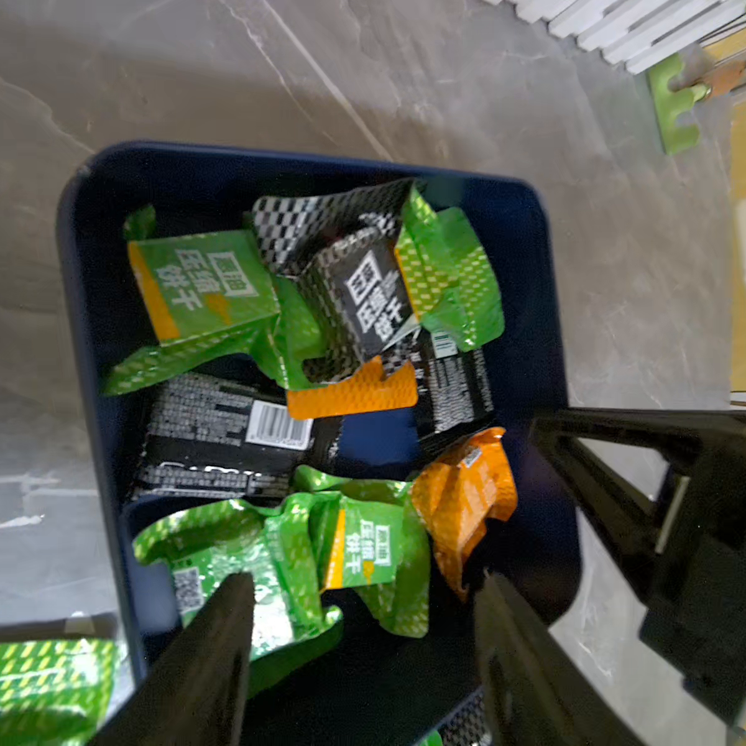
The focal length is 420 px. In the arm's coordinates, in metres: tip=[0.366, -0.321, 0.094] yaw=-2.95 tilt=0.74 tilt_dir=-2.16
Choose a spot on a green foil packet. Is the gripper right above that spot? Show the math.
Green foil packet: at (444, 262)
Spot straight below the gripper: (256, 514)
Offset right in the image: about 0.074 m
Offset up in the image: about 0.093 m
Image right, in the arm's axes = (cos(yaw), sin(yaw)) = (cos(-2.95), sin(-2.95)) = (-0.982, -0.190)
Image up, in the arm's axes = (-sin(yaw), cos(yaw)) = (0.190, -0.982)
Move = offset right * image right + offset up * image up = 0.074 * (-0.982, -0.190) + 0.093 * (0.190, -0.982) = (-0.055, -0.105) m
New position = tip + move = (0.366, -0.321) + (-0.055, -0.105) = (0.311, -0.426) m
Distance to move = sqrt((-0.055)^2 + (-0.105)^2) = 0.119 m
Lined up (within 0.02 m)? 0.119 >= 0.02, so no
